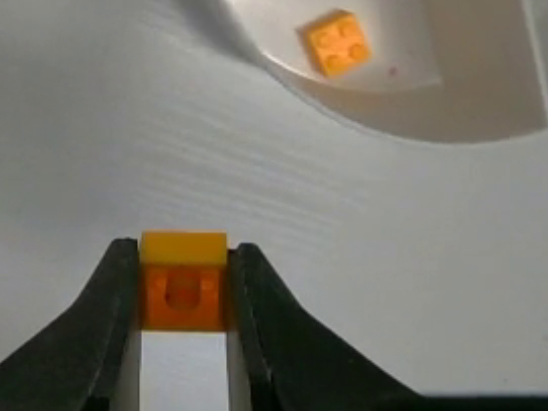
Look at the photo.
**width of the yellow-orange lego at (x=336, y=41)?**
~1.9 centimeters.

**I'd like the distance from the camera to the yellow-orange lego at (x=336, y=41).**
~25.7 centimeters.

